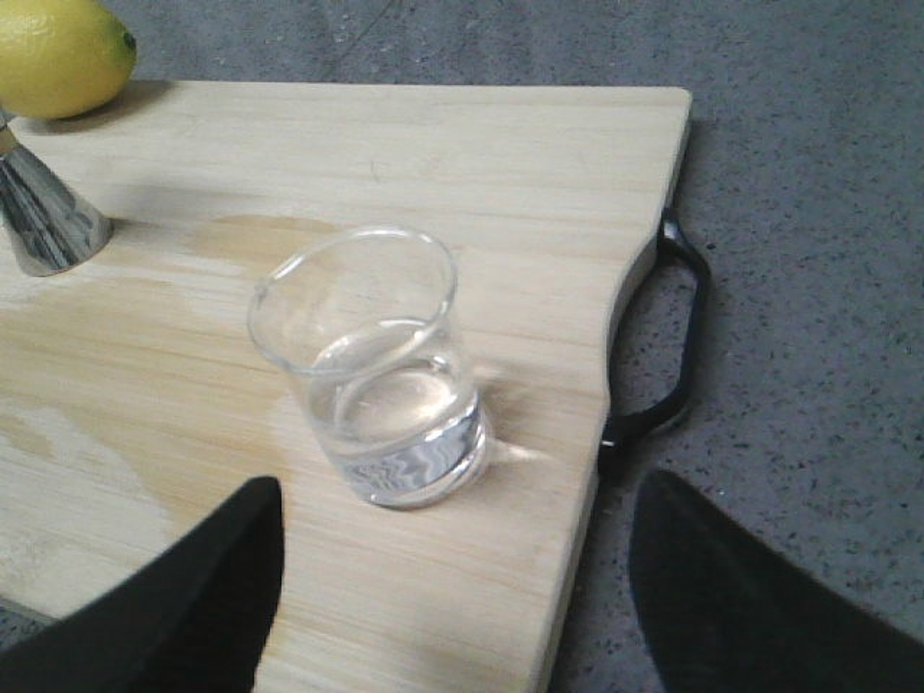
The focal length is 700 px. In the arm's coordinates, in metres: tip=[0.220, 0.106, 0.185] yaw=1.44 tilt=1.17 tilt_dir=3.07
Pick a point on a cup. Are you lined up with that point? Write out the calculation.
Cup: pixel (422, 415)
Going straight down, the gripper lands at: (510, 657)
Error right in the picture ≈ -0.017 m
Error up in the picture ≈ 0.052 m
Picture right, in the arm's axes = (cos(yaw), sin(yaw)) = (cos(1.44), sin(1.44)) = (0.130, 0.991)
Picture up, in the arm's axes = (-sin(yaw), cos(yaw)) = (-0.991, 0.130)
Move = error right × picture right + error up × picture up = -0.017 × (0.130, 0.991) + 0.052 × (-0.991, 0.130) = (-0.054, -0.010) m
Goal = tip + move = (0.220, 0.106) + (-0.054, -0.010) = (0.166, 0.096) m
Length of the move = √((-0.054)² + (-0.010)²) = 0.055 m
Lined up (within 0.02 m)? 0.055 ≥ 0.02, so no
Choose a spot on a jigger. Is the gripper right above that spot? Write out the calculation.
Jigger: pixel (55, 230)
Going straight down, the gripper lands at: (510, 657)
Error right in the picture ≈ -0.172 m
Error up in the picture ≈ 0.177 m
Picture right, in the arm's axes = (cos(yaw), sin(yaw)) = (cos(1.44), sin(1.44)) = (0.130, 0.991)
Picture up, in the arm's axes = (-sin(yaw), cos(yaw)) = (-0.991, 0.130)
Move = error right × picture right + error up × picture up = -0.172 × (0.130, 0.991) + 0.177 × (-0.991, 0.130) = (-0.198, -0.147) m
Goal = tip + move = (0.220, 0.106) + (-0.198, -0.147) = (0.022, -0.041) m
Length of the move = √((-0.198)² + (-0.147)²) = 0.247 m
Lined up (within 0.02 m)? 0.247 ≥ 0.02, so no
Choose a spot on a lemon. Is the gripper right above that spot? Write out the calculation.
Lemon: pixel (68, 54)
Going straight down, the gripper lands at: (510, 657)
Error right in the picture ≈ -0.197 m
Error up in the picture ≈ 0.294 m
Picture right, in the arm's axes = (cos(yaw), sin(yaw)) = (cos(1.44), sin(1.44)) = (0.130, 0.991)
Picture up, in the arm's axes = (-sin(yaw), cos(yaw)) = (-0.991, 0.130)
Move = error right × picture right + error up × picture up = -0.197 × (0.130, 0.991) + 0.294 × (-0.991, 0.130) = (-0.317, -0.157) m
Goal = tip + move = (0.220, 0.106) + (-0.317, -0.157) = (-0.097, -0.051) m
Length of the move = √((-0.317)² + (-0.157)²) = 0.354 m
Lined up (within 0.02 m)? 0.354 ≥ 0.02, so no
